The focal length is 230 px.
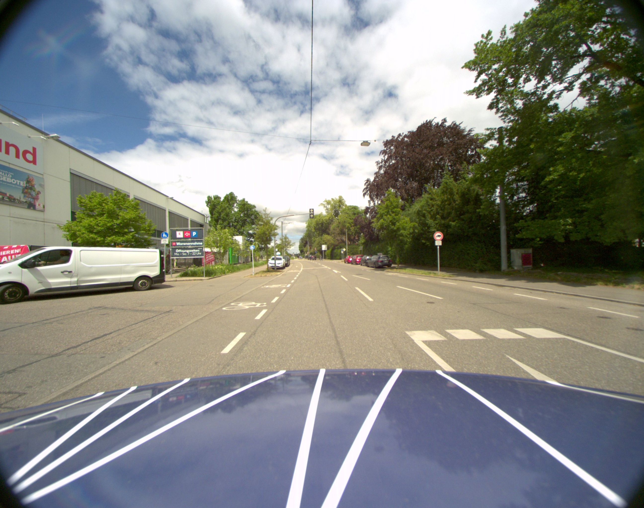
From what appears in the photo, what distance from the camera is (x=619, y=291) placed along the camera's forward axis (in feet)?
27.5

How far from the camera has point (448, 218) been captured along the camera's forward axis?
55.5 ft

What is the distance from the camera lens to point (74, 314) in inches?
259

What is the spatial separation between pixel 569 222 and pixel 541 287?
478 centimetres

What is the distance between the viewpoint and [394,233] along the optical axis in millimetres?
19817

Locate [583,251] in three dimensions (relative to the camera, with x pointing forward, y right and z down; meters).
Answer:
(13.51, 15.54, -0.31)

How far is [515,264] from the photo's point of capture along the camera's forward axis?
1443 cm

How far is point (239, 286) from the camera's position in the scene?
510 inches

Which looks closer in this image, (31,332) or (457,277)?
(31,332)

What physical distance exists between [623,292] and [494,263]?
22.4 feet

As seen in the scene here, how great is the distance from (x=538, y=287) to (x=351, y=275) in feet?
33.7

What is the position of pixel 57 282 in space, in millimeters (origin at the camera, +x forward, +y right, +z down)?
(8038, -9465, 915)

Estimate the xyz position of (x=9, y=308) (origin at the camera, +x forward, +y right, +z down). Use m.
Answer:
(7.23, -10.03, 1.66)

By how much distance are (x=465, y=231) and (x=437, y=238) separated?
2049mm

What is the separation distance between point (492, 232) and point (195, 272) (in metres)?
20.4

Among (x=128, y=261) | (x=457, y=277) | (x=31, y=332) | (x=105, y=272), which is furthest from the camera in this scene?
(x=457, y=277)

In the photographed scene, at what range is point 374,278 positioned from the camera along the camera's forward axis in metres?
14.9

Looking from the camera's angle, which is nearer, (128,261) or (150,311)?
(150,311)

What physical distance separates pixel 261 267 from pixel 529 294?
87.2ft

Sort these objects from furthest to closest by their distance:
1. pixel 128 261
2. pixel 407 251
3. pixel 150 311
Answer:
1. pixel 407 251
2. pixel 128 261
3. pixel 150 311

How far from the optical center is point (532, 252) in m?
14.4

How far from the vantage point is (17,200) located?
15469 mm
